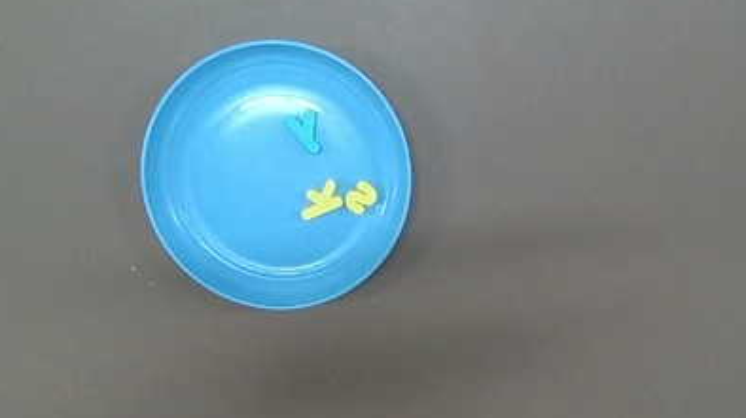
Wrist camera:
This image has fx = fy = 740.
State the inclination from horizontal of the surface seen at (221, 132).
2 deg
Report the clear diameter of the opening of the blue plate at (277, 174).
19 centimeters
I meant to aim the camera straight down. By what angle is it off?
8 deg
